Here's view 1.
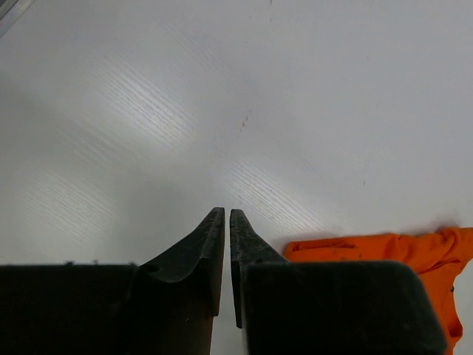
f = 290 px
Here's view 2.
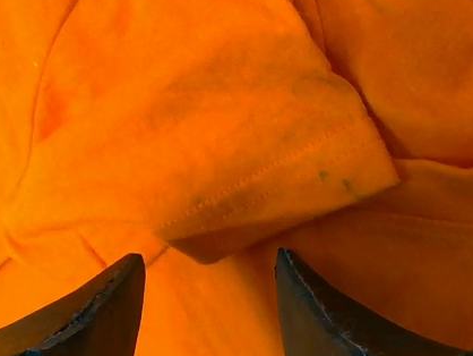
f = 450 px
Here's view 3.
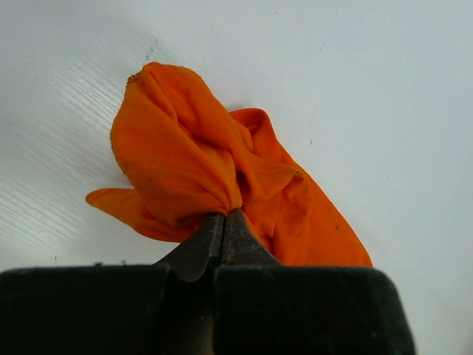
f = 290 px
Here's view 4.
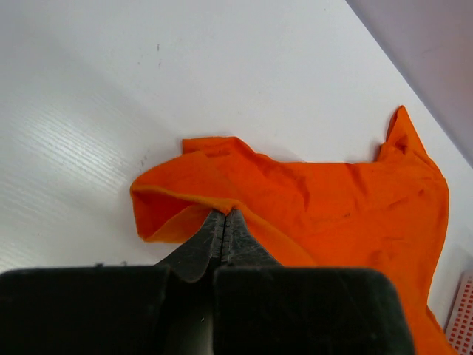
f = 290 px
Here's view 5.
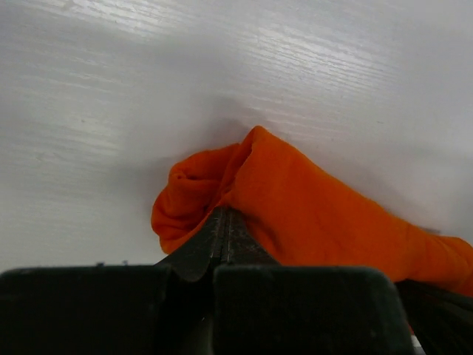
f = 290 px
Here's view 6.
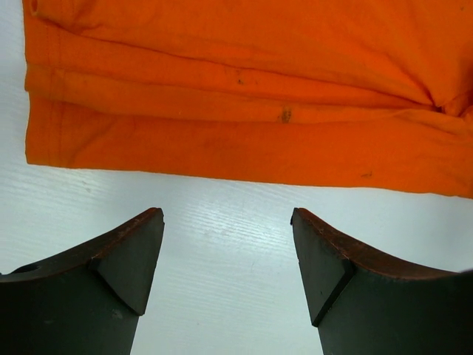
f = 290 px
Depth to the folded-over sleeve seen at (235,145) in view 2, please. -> Approximately 5.5 in
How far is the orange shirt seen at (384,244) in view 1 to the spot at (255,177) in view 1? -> Approximately 8.5 in
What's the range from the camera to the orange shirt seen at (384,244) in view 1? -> Approximately 15.7 in
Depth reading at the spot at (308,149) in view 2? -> Approximately 5.0 in
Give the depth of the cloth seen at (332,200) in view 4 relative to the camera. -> Approximately 17.1 in
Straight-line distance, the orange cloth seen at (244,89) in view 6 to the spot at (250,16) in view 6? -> Approximately 2.2 in
